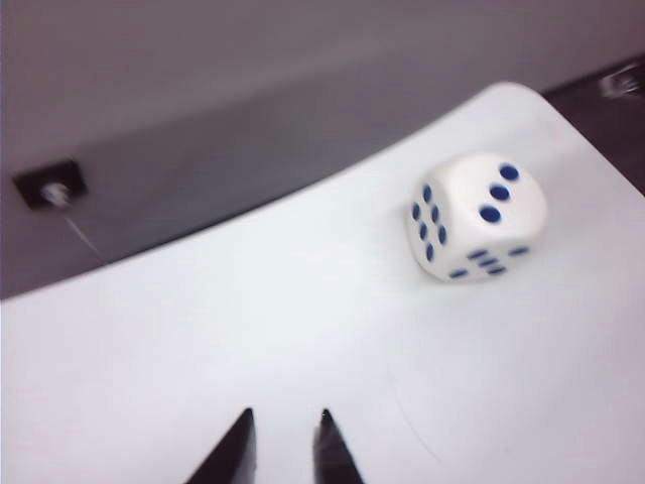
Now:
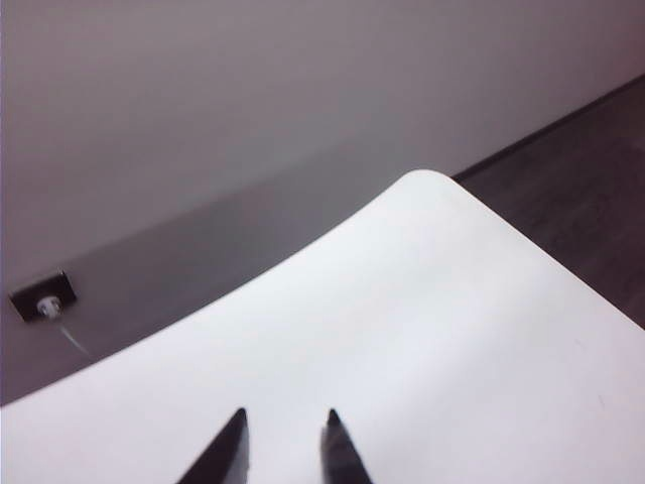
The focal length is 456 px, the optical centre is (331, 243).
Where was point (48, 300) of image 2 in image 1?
[55, 187]
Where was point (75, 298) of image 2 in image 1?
[85, 189]
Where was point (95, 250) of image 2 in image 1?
[109, 136]
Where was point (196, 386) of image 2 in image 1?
[234, 308]
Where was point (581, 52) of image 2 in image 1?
out of view
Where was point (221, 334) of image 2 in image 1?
[266, 249]
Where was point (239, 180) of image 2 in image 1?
[277, 77]
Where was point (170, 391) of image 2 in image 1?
[204, 311]
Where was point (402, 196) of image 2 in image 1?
[486, 111]
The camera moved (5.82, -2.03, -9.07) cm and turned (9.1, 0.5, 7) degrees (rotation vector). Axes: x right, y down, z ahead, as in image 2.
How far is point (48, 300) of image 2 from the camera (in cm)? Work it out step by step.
In image 1: (55, 187)
Lens distortion: small
With the camera's turn undone = (55, 187) rotated by (-9.1, -0.5, -7) degrees = (49, 294)
Shift in y = 294 − 300 = -6 px, too small to triangulate
Depth by eye ≈ 79.9 cm
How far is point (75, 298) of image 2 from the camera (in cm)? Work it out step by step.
In image 1: (85, 189)
Lens distortion: small
With the camera's turn undone = (85, 189) rotated by (-9.1, -0.5, -7) degrees = (80, 292)
Shift in y = 292 − 298 = -6 px, too small to triangulate
Depth by eye ≈ 84.2 cm
